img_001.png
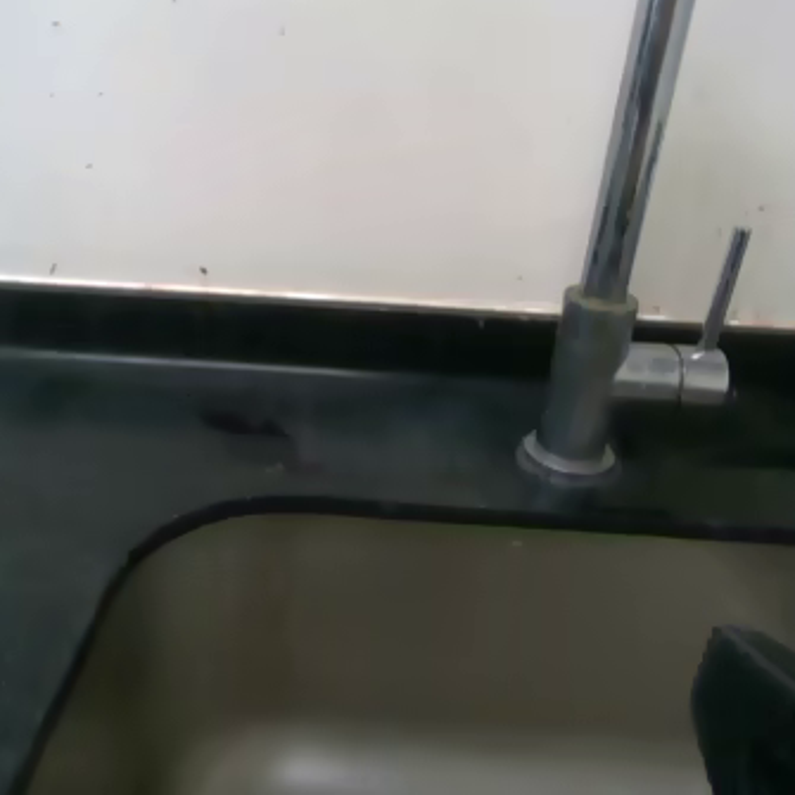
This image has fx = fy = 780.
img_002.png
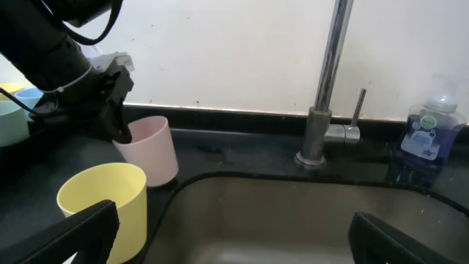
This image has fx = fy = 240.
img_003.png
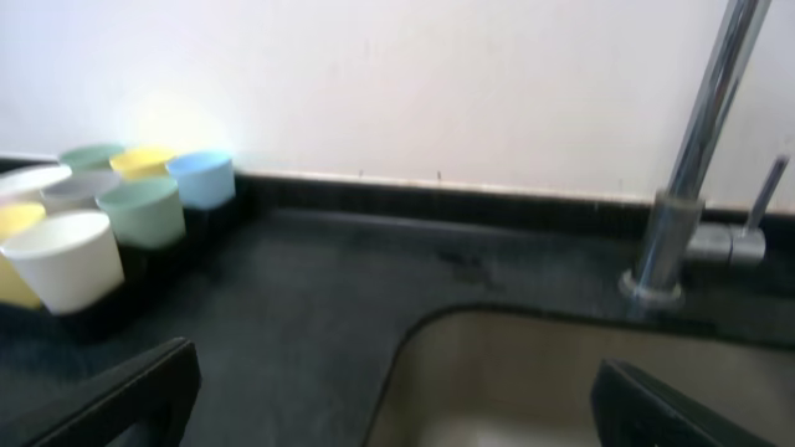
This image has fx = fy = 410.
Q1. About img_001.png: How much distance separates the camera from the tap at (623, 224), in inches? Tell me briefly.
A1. Roughly 14.7 inches.

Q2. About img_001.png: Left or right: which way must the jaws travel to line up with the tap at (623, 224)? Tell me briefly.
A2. The tap at (623, 224)? right.

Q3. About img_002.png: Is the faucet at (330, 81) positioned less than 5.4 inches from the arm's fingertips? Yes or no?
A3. no

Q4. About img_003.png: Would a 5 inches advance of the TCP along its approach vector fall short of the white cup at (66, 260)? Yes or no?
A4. yes

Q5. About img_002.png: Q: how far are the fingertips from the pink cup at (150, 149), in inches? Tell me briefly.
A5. Around 9.3 inches to the pink cup at (150, 149).

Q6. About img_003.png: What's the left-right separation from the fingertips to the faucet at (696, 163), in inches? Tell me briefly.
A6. Around 9.4 inches right.

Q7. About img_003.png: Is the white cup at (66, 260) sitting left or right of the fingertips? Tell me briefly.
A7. Left!

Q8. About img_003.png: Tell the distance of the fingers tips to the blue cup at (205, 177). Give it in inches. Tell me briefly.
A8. I'd put it at 17.6 inches.

